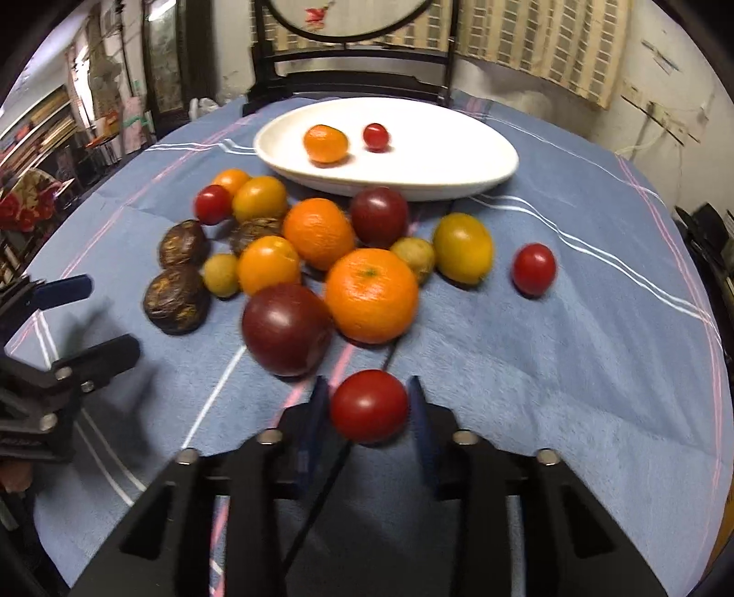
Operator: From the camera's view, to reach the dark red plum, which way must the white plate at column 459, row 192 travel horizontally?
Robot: left
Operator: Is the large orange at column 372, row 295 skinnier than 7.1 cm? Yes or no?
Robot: yes
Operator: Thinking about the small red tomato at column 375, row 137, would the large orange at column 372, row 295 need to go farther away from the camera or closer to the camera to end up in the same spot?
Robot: farther
